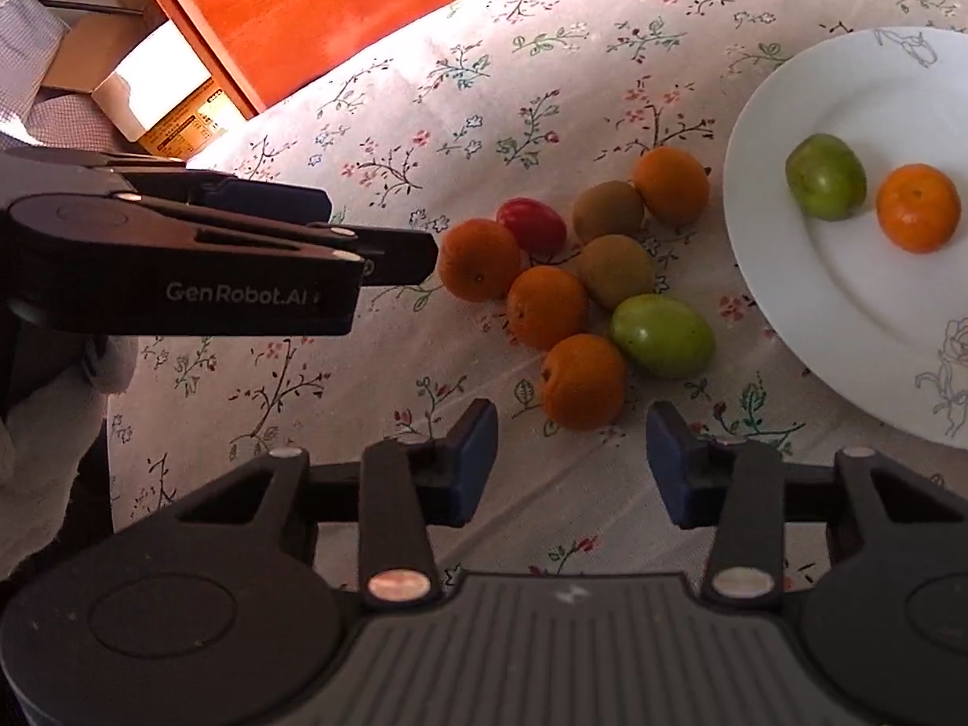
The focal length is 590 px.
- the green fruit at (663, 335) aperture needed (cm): 3
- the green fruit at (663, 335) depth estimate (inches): 7
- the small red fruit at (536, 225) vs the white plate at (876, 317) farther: small red fruit
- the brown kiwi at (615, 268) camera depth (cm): 20
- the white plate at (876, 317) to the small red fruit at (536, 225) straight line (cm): 13
